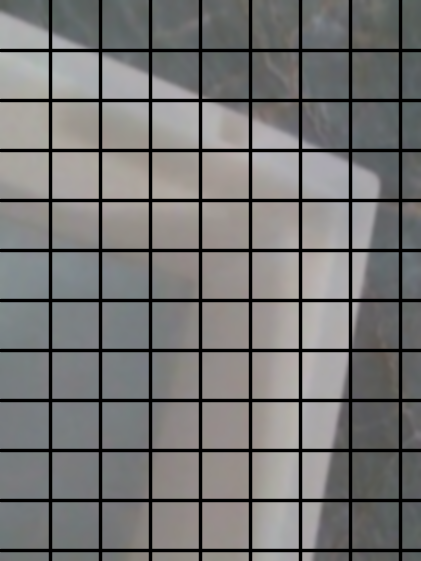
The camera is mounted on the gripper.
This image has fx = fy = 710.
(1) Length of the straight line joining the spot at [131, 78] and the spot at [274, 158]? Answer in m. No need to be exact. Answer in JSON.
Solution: {"estimate_m": 0.03}
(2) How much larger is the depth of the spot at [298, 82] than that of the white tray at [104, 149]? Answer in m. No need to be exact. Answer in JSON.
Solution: {"estimate_m": 0.11}
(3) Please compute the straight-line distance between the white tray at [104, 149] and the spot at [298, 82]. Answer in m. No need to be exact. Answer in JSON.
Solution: {"estimate_m": 0.13}
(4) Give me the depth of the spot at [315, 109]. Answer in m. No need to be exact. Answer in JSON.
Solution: {"estimate_m": 0.26}
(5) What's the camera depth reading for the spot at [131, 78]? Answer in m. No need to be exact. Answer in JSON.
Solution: {"estimate_m": 0.14}
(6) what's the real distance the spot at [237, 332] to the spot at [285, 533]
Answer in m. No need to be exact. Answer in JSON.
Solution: {"estimate_m": 0.05}
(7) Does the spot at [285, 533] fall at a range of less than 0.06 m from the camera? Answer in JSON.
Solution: {"estimate": false}
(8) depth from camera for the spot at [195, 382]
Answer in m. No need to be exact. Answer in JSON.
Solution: {"estimate_m": 0.18}
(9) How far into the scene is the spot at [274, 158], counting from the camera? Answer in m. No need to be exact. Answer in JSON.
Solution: {"estimate_m": 0.15}
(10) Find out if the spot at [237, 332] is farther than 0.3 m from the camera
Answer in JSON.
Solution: {"estimate": false}
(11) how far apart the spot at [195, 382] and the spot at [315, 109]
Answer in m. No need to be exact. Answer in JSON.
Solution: {"estimate_m": 0.12}
